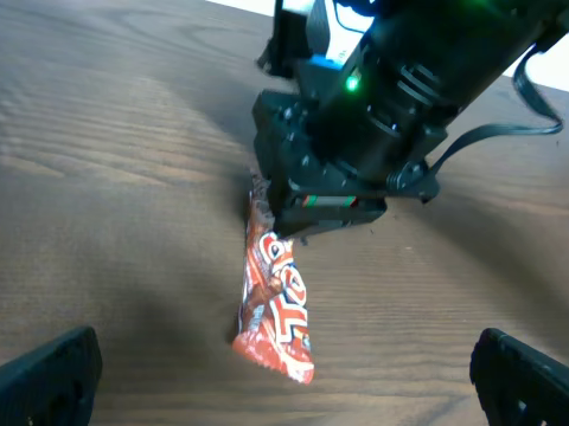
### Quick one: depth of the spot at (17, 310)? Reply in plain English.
The spot at (17, 310) sits about 0.225 m away.

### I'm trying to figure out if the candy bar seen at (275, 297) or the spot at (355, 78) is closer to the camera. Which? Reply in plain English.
It's the spot at (355, 78).

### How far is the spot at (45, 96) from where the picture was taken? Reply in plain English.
Around 0.333 m.

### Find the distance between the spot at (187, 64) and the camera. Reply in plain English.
The camera is 0.427 m from the spot at (187, 64).

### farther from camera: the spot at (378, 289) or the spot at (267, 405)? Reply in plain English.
The spot at (378, 289) sits farther back.

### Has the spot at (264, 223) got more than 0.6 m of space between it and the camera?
No.

